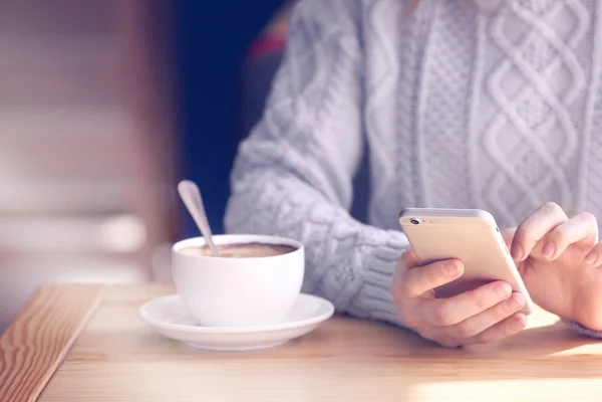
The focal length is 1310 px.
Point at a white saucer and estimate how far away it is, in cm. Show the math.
Position in the image: (234, 338)
Endpoints: (145, 322), (332, 314)
Size in the image = sqrt((332 - 145)^2 + (322 - 314)^2) = 187 px
True size: about 14.4 cm
Distance = focal length * true size / size in the image = 1310 * 14.4 / 187 = 100.9 cm
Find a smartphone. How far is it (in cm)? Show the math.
Position in the image: (464, 247)
Endpoints: (402, 210), (532, 302)
Size in the image = sqrt((532 - 402)^2 + (302 - 210)^2) = 159 px
True size: about 11.5 cm
Distance = focal length * true size / size in the image = 1310 * 11.5 / 159 = 94.7 cm
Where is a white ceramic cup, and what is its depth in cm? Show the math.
Position in the image: (238, 282)
Endpoints: (174, 282), (302, 282)
Size in the image = 302 - 174 = 128 px
True size: about 9.8 cm
Distance = focal length * true size / size in the image = 1310 * 9.8 / 128 = 100.3 cm
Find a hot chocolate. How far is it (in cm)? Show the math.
Position in the image: (242, 250)
Endpoints: (181, 251), (296, 248)
Size in the image = sqrt((296 - 181)^2 + (251 - 248)^2) = 115 px
True size: about 9.5 cm
Distance = focal length * true size / size in the image = 1310 * 9.5 / 115 = 108.2 cm
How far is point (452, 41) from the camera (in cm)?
138.7
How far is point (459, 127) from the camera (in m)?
1.378
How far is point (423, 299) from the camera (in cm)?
102.2
